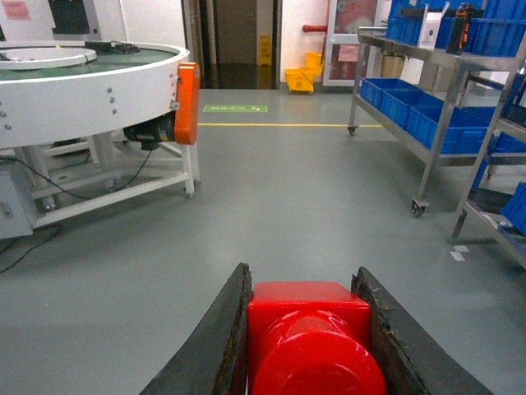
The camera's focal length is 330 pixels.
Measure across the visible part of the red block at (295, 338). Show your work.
Actual size ≈ 3.0 cm
Endpoints: (249, 338), (369, 338)
Size in pixels = 369 - 249 = 120 px
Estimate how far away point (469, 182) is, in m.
1.634
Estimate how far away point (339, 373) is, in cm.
6.5
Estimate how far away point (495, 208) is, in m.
1.707
